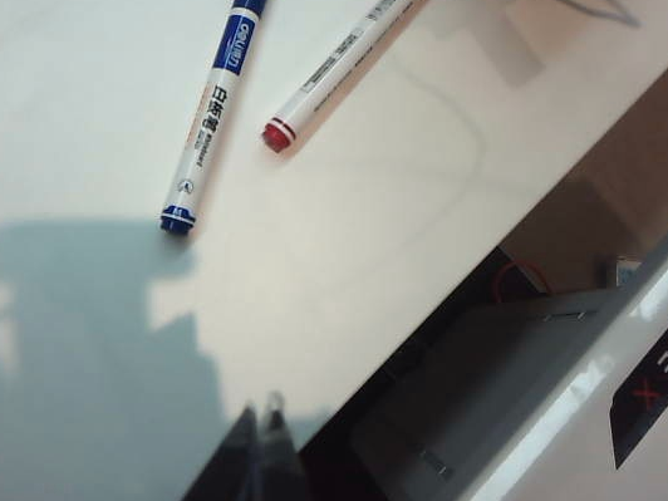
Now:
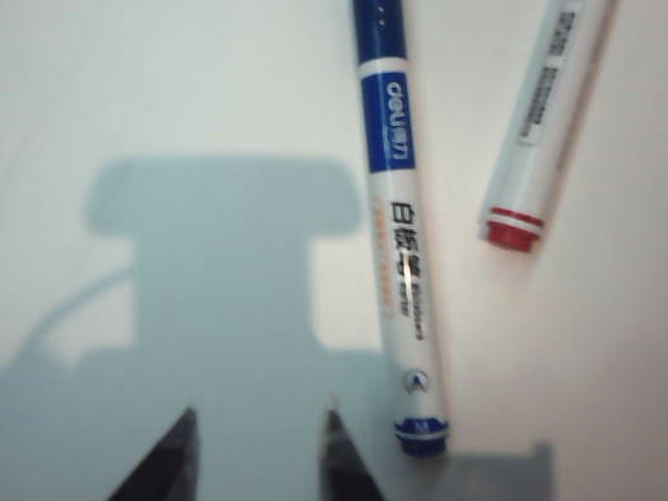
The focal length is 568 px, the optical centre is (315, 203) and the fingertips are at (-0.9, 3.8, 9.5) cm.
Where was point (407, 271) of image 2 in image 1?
[208, 126]
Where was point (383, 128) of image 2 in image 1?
[230, 46]
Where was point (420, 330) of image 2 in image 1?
[201, 160]
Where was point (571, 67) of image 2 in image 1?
[342, 62]
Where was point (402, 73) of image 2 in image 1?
[253, 22]
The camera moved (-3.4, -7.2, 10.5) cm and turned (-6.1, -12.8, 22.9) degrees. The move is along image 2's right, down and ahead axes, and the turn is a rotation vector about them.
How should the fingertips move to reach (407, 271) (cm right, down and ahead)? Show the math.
Same point in image 1: (208, 126)
Lens distortion: small
Corrected for the turn = (208, 126) rotated by (6.1, 12.8, -22.9) degrees = (299, 90)
Shift in y = 90 - 271 = -181 px
Pixels from centre = 90 - 203 = -113 px
Depth = (focal length × move down - pixels from centre × move ahead) / shift = (568 × (-7.2) - (-113) × 10.5) / (-181) = (-4089.6 - (-1186.5)) / (-181) = -2903.1 / (-181) = 16.0 cm
Right of the camera = (x - centre x) × depth / focal length = (407 - 315) × 16.0 / 568 = 2.6 cm
Down from the camera = (y - centre y) × depth / focal length = (271 - 203) × 16.0 / 568 = 1.9 cm
From the fingertips = (right, down, depth) - fingertips = (2.6, 1.9, 16.0) - (-0.9, 3.8, 9.5) = (3.5, -1.9, 6.5) cm
Would the fingertips close on that exact spot? no
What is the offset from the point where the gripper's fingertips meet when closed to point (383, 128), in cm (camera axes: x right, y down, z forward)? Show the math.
Same point in image 1: (230, 46)
Lens distortion: small
Corrected for the turn = (230, 46) rotated by (6.1, 12.8, -22.9) degrees = (287, 6)
Shift in y = 6 - 128 = -122 px
Pixels from centre = 6 - 203 = -197 px
Depth = (focal length × move down - pixels from centre × move ahead) / shift = (568 × (-7.2) - (-197) × 10.5) / (-122) = (-4089.6 - (-2068.5)) / (-122) = -2021.1 / (-122) = 16.6 cm
Right of the camera = (x - centre x) × depth / focal length = (383 - 315) × 16.6 / 568 = 2.0 cm
Down from the camera = (y - centre y) × depth / focal length = (128 - 203) × 16.6 / 568 = -2.2 cm
From the fingertips = (right, down, depth) - fingertips = (2.0, -2.2, 16.6) - (-0.9, 3.8, 9.5) = (2.9, -6.0, 7.1) cm
Would the fingertips close on that exact spot? no
